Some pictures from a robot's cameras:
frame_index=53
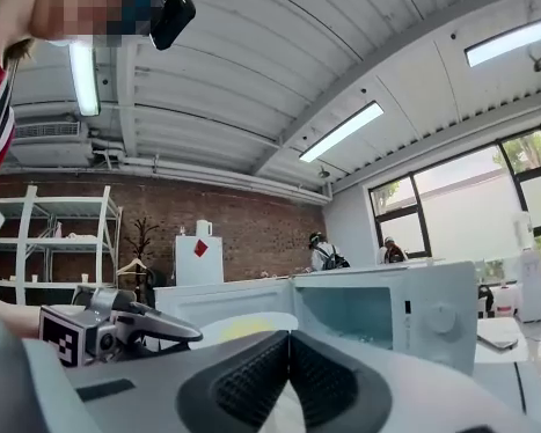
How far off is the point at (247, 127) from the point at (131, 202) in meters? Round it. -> About 1.8 metres.
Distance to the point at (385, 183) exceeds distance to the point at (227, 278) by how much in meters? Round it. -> Something like 0.5 metres.
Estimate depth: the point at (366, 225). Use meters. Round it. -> Approximately 2.9 metres.
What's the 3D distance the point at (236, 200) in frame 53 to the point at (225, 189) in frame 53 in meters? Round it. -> Roughly 0.3 metres in a straight line.
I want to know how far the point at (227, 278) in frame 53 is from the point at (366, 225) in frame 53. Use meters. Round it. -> Straight line: 2.6 metres.
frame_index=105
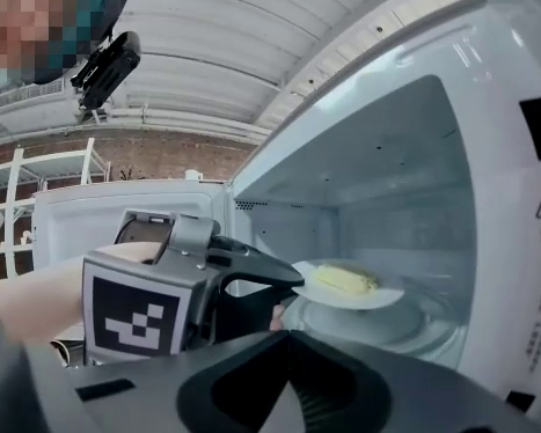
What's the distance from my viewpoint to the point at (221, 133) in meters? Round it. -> Around 2.4 metres.
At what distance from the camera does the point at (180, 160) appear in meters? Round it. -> Maybe 2.3 metres.
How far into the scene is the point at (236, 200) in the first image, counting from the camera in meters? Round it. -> Around 2.9 metres.
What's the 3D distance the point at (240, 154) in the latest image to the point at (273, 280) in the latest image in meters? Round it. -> About 2.7 metres, straight-line.
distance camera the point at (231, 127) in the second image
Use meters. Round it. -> I'd say 2.3 metres.
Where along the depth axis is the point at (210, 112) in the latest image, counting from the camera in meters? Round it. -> The point at (210, 112) in the latest image sits about 2.4 metres away.
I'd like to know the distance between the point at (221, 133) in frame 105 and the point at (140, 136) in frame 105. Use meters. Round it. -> That's roughly 1.1 metres.
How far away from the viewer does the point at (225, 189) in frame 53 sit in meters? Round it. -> Maybe 2.9 metres.
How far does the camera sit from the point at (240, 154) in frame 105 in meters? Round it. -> Estimated at 2.7 metres.
